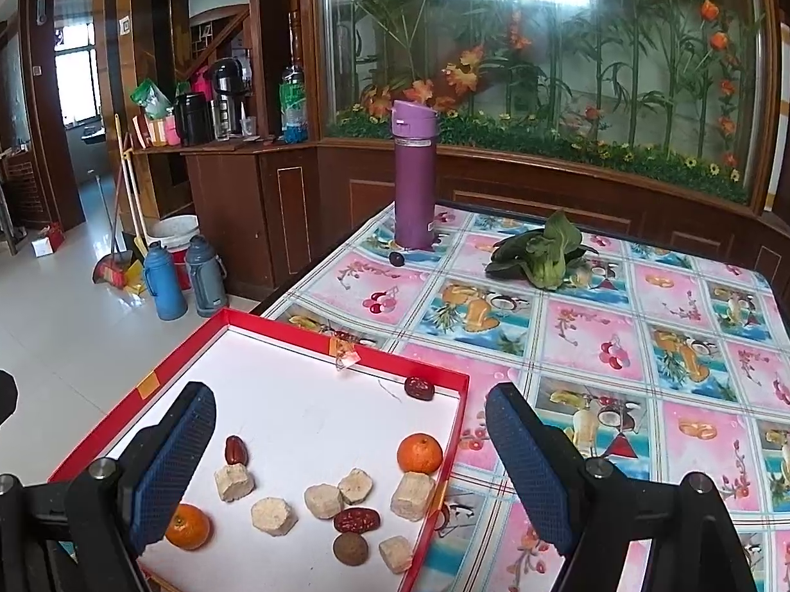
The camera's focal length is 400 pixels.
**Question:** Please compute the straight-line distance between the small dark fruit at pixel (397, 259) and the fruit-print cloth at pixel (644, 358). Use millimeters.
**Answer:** 353

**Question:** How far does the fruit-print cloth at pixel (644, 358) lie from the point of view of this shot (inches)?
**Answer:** 13.7

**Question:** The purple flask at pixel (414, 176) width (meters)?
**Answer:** 0.058

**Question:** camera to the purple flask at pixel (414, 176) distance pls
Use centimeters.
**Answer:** 54.9

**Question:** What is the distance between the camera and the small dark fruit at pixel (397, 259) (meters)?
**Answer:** 0.551

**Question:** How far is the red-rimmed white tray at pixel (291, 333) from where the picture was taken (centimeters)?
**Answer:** 38.2

